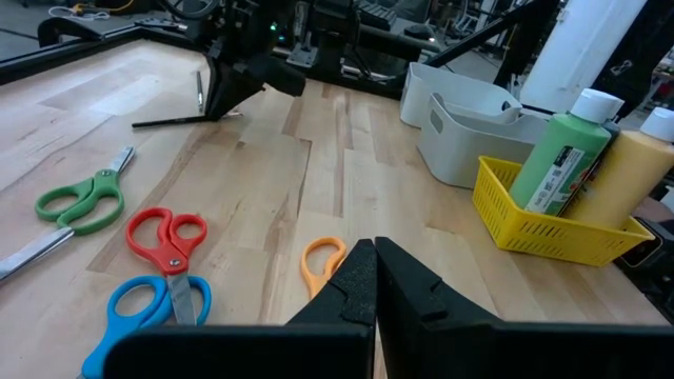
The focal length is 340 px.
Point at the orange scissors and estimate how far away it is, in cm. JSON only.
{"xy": [314, 279], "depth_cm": 25.3}
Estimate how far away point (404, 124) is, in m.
0.604
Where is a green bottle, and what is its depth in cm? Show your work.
Position in the image: (570, 146)
Opposite edges: (543, 135), (589, 166)
Size in the image = √((589 - 543)² + (166 - 135)²) = 55 px
True size ≈ 4.7 cm
Depth = focal length · true size / size in the image = 340 · 4.7 / 55 = 29.1 cm
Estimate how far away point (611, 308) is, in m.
0.316
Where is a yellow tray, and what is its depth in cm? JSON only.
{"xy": [546, 236], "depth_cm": 33.2}
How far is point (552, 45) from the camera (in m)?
3.352
